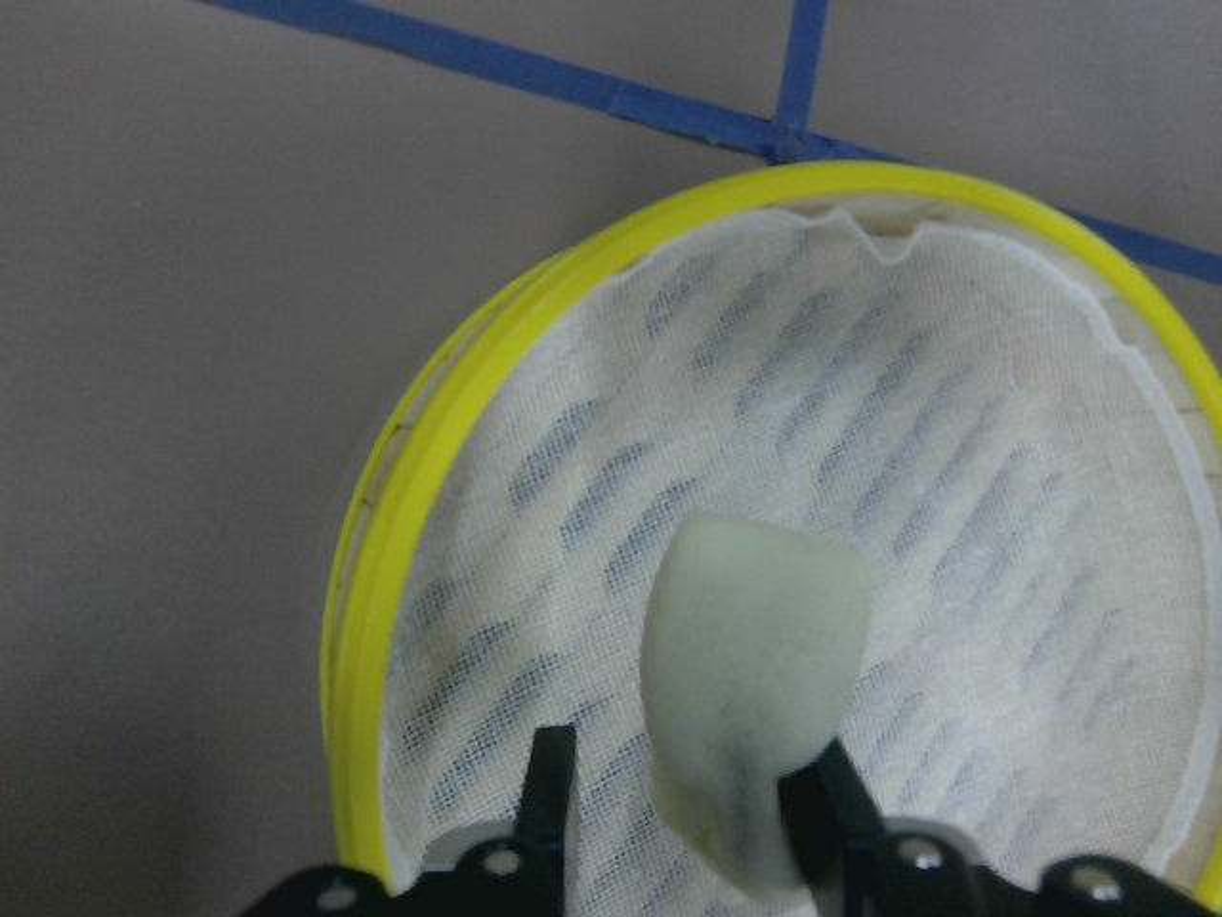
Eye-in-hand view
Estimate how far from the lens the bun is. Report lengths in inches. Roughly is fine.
6
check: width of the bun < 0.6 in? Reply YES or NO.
NO
